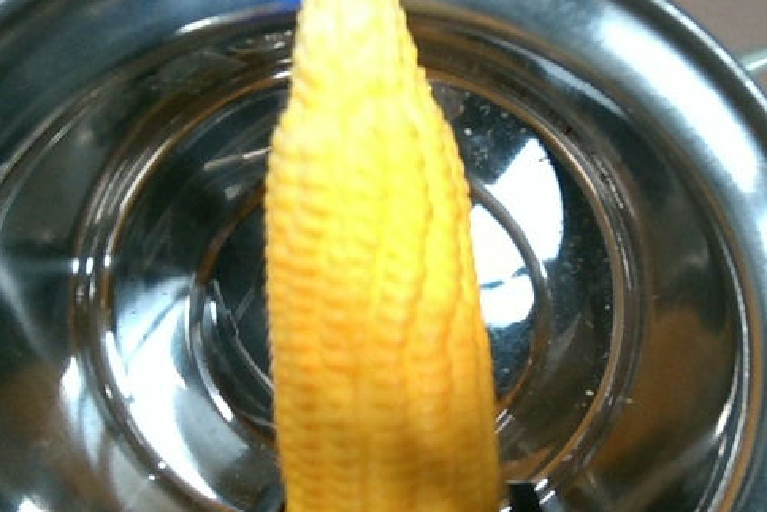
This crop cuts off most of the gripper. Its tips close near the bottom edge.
Question: How far from the tips of my gripper is the corn?
Answer: 0.057m

